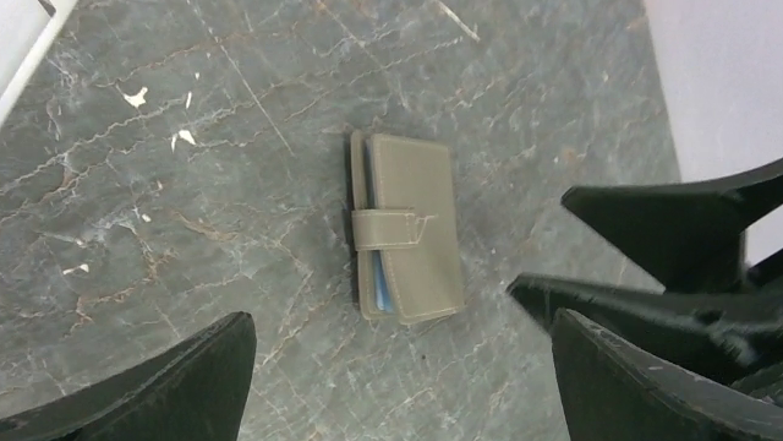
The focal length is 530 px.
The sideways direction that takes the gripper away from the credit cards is right.
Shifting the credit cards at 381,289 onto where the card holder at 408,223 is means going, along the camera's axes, 1.5 cm to the right, 3.6 cm up and 0.6 cm forward.
